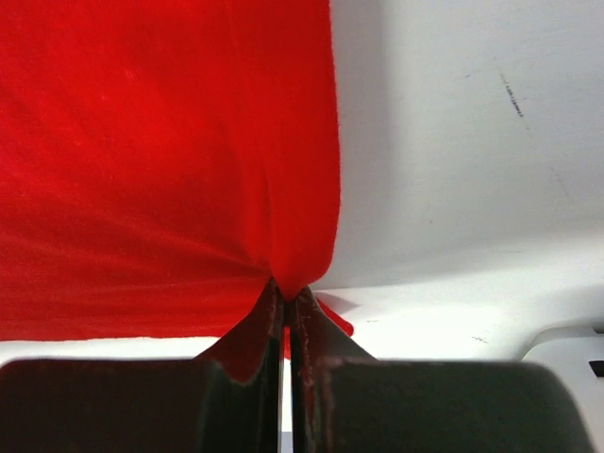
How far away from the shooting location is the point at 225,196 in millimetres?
108

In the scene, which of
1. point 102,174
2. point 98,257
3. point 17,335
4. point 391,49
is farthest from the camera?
point 17,335

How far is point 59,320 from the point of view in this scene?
17.2 centimetres

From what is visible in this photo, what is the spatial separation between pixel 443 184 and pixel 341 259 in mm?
43

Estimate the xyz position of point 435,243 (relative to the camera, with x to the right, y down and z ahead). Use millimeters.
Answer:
(41, 5, 127)

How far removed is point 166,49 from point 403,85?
0.047 metres

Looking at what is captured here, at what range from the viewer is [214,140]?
0.306ft

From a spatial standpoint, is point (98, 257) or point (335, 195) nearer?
point (335, 195)

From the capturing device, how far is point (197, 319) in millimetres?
168

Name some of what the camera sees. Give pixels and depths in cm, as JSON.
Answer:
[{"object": "red t-shirt", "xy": [103, 159], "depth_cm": 9.8}]

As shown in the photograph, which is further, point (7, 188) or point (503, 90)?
point (7, 188)

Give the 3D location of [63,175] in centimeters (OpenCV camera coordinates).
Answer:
(-6.1, -1.3, 10.2)

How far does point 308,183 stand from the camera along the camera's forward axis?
0.101 meters

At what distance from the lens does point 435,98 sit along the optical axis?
85 millimetres

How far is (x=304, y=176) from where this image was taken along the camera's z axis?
0.099m

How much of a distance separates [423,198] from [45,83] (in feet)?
0.303

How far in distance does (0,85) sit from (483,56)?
3.81 inches

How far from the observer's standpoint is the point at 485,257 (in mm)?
133
